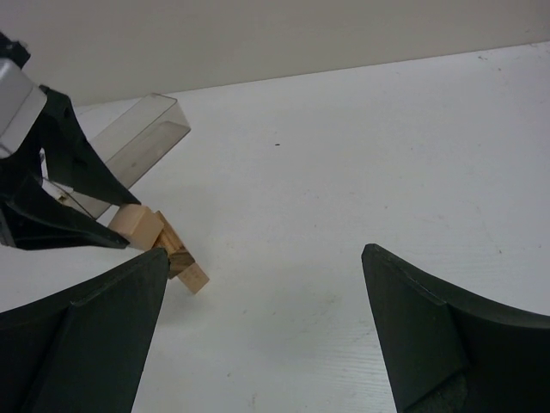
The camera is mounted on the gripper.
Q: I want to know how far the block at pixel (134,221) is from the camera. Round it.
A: ~11 inches
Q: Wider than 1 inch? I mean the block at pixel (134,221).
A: Yes
